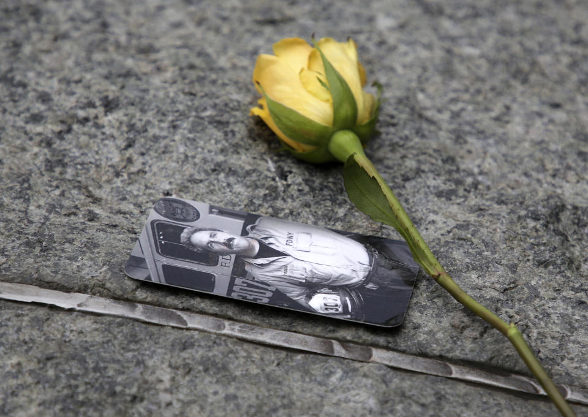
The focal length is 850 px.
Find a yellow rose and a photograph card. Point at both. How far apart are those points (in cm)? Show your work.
Yellow rose: pixel (314, 95), depth: about 26.7 cm
Photograph card: pixel (274, 263), depth: about 25.1 cm
Difference in the image plane: about 5.3 cm
Depth difference = 26.7 - 25.1 = 1.6 cm
Straight-line distance = sqrt(difference in the image plane^2 + depth difference^2) = sqrt(5.3^2 + 1.6^2) = 5.5 cm
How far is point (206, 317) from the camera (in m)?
0.244
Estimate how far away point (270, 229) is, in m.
0.261
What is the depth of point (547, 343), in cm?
24.5
